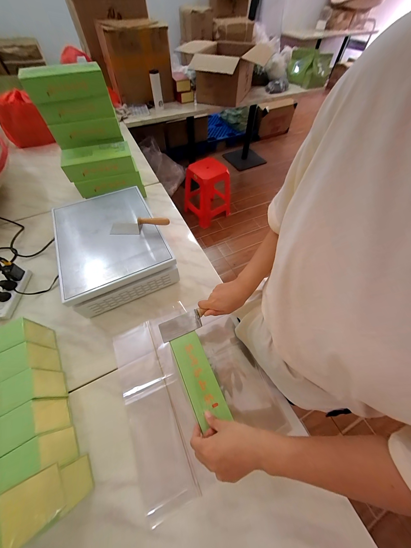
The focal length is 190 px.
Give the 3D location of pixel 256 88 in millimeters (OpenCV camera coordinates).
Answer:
(475, -1718, 1743)

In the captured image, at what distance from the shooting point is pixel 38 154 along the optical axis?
1.119 meters

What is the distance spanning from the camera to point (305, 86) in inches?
71.66

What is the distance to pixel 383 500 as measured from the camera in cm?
22.6

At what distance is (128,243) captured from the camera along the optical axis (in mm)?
588

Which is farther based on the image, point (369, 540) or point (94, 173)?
point (94, 173)

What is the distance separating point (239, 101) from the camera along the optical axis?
1.624 meters

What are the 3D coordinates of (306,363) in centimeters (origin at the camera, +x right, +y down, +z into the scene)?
(17.2, 15.2, 31.9)

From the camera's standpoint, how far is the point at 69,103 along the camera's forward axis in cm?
68.6

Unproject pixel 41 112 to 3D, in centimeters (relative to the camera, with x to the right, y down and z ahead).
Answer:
(-59.1, -58.3, 67.9)

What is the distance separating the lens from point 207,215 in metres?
1.828

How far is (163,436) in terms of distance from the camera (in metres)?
0.449

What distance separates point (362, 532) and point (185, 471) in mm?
363

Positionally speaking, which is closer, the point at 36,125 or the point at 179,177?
the point at 36,125

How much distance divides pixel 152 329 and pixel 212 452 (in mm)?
353

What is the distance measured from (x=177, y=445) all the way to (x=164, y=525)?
0.404 feet

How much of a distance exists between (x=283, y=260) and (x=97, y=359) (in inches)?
22.31

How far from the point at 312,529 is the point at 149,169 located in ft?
4.488

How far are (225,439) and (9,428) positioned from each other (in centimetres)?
41.7

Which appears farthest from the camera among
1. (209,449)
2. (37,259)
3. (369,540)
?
(37,259)

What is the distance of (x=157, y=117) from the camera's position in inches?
55.61

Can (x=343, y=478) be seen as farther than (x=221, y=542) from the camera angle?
No

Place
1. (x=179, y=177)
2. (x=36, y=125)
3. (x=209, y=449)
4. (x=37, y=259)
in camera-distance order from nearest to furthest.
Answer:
(x=209, y=449), (x=37, y=259), (x=36, y=125), (x=179, y=177)
